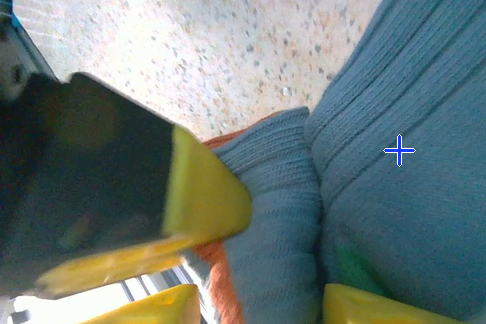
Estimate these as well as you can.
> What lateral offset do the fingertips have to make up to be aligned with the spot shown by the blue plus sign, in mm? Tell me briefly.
Roughly 42 mm to the right.
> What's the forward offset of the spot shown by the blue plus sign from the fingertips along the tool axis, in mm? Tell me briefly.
22 mm along the approach axis.
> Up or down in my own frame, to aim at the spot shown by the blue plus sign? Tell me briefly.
Up from the camera's view.
